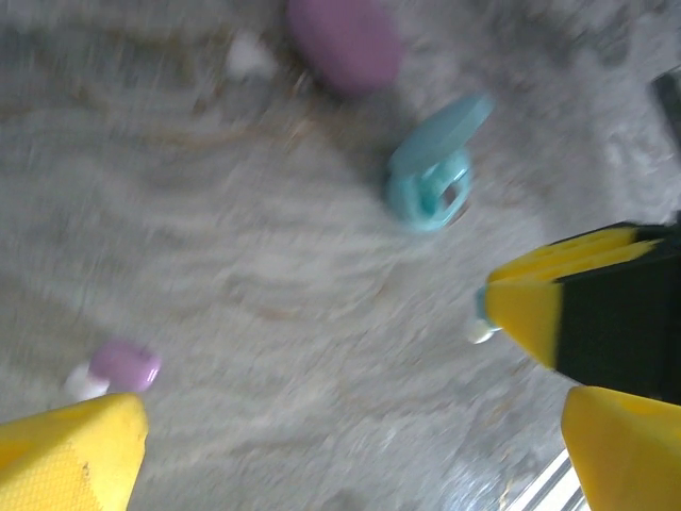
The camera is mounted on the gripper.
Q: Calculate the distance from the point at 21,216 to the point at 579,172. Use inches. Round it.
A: approximately 15 in
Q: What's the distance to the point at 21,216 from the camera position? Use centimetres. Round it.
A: approximately 13 cm
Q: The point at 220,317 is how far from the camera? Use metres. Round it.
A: approximately 0.17 m
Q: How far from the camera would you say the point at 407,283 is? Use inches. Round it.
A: approximately 9 in
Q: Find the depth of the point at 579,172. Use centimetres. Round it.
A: approximately 35 cm
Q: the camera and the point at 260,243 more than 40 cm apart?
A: no
